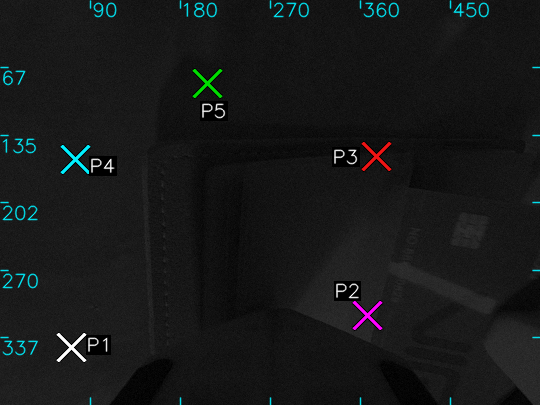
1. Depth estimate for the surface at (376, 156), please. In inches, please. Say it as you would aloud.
four inches
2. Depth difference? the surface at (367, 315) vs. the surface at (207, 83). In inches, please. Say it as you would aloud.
two inches
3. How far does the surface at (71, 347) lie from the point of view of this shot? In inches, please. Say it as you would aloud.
three inches
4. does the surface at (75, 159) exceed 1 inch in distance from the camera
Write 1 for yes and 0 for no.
1
